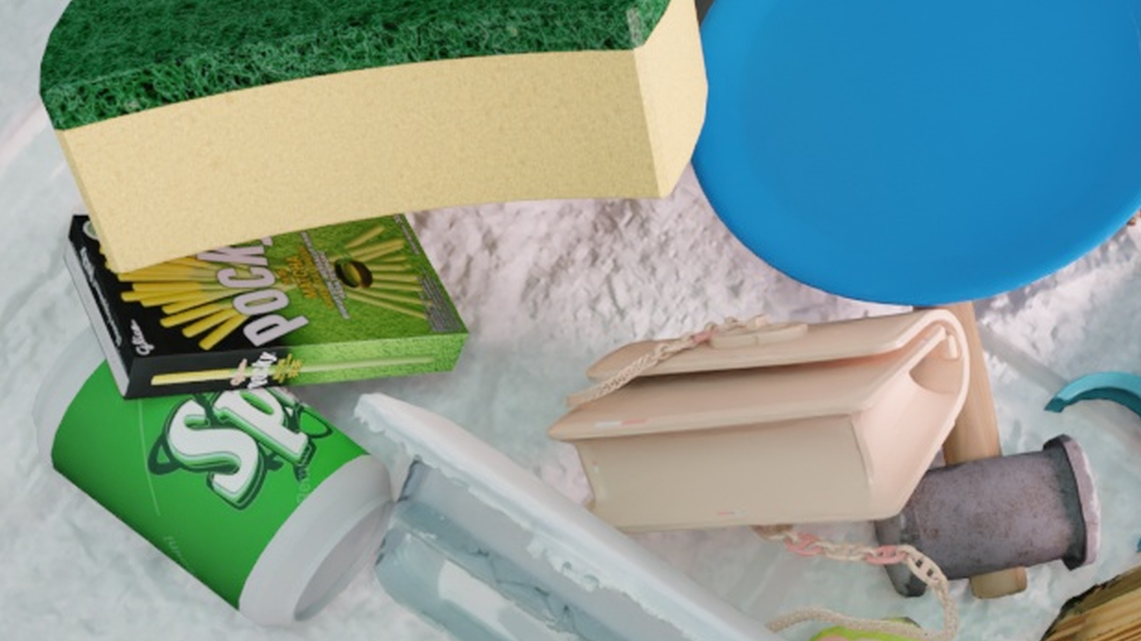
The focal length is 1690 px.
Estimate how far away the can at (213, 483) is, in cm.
72.9
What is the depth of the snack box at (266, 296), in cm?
72.5
